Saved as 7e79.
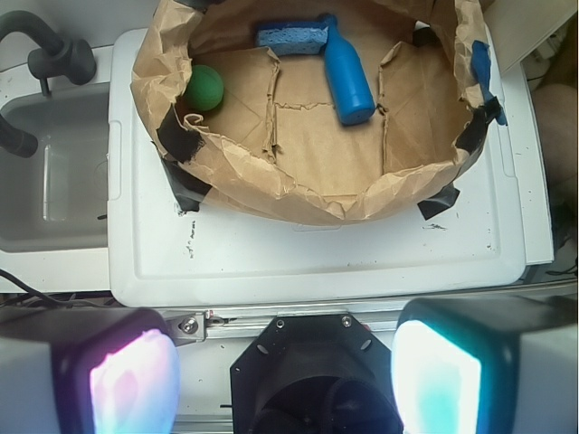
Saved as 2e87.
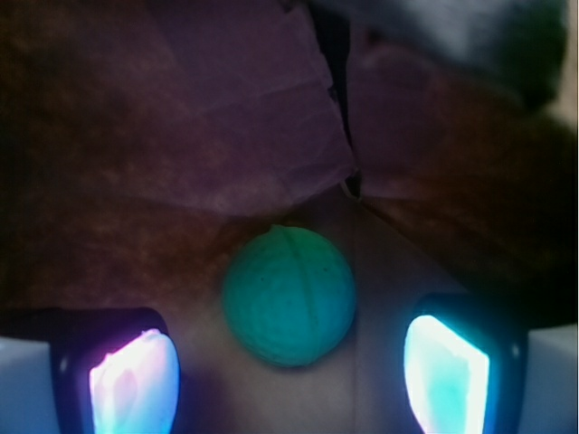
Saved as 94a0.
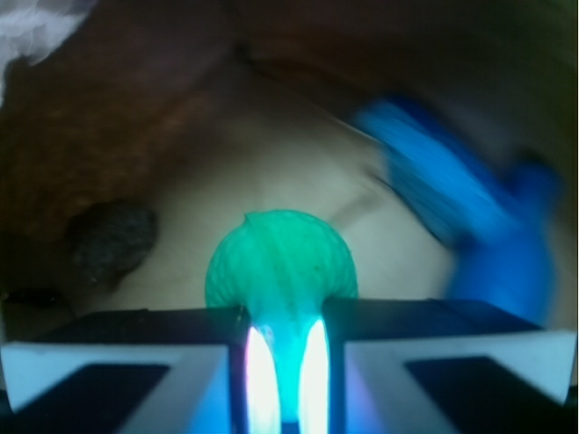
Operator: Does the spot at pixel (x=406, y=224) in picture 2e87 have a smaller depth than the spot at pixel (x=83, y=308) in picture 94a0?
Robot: yes
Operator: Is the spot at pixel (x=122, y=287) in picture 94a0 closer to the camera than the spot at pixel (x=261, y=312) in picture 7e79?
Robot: yes
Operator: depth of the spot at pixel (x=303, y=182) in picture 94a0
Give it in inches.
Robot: ~5.2 in
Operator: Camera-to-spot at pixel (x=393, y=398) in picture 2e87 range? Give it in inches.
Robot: ~3.2 in
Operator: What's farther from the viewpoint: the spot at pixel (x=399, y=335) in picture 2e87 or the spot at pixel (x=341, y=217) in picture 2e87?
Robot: the spot at pixel (x=341, y=217) in picture 2e87
